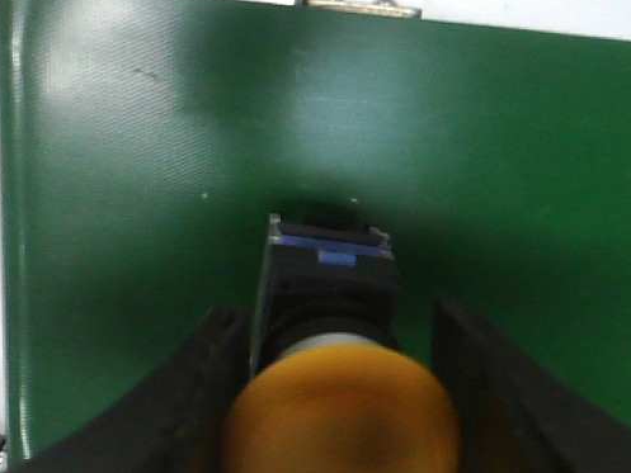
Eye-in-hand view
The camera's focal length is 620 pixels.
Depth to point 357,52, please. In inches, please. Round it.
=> Estimated at 7 in.
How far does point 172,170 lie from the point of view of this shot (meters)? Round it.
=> Around 0.17 m.
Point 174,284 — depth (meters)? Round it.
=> Roughly 0.18 m from the viewpoint.
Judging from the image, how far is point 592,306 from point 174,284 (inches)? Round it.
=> Straight line: 5 in.
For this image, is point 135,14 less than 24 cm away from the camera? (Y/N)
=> Y.
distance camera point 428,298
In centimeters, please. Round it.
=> Point 428,298 sits about 19 cm away.
